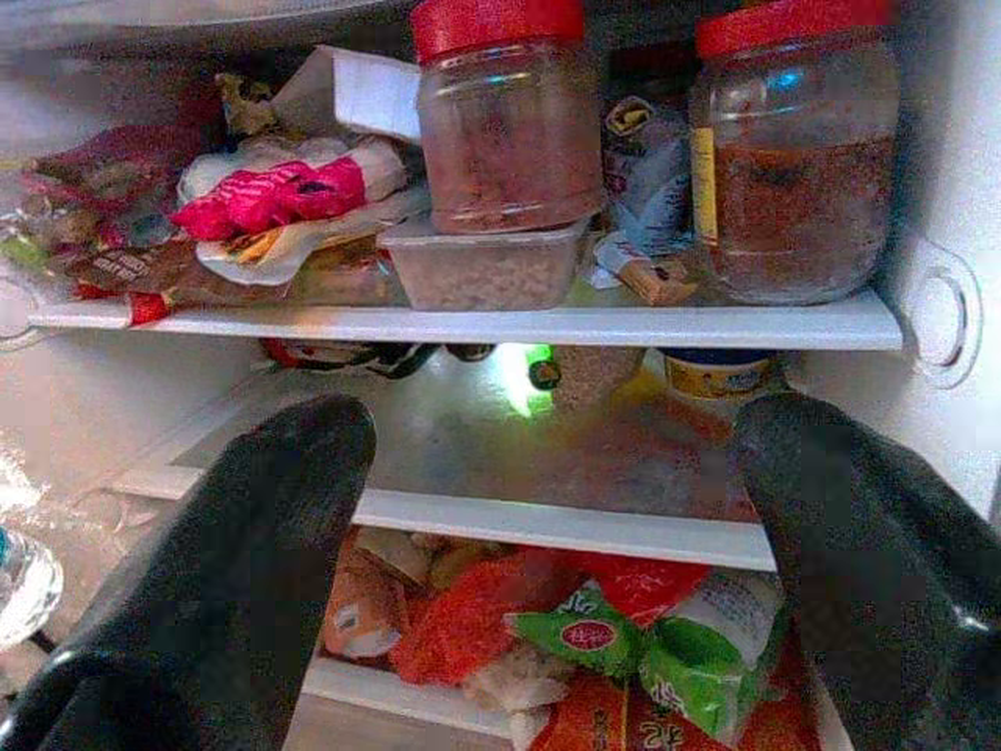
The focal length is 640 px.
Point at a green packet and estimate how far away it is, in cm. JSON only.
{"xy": [585, 632], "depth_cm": 47.3}
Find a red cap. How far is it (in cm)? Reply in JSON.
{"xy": [446, 24], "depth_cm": 30.0}
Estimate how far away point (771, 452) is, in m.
0.09
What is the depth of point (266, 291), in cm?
36.7
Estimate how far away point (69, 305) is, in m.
0.45
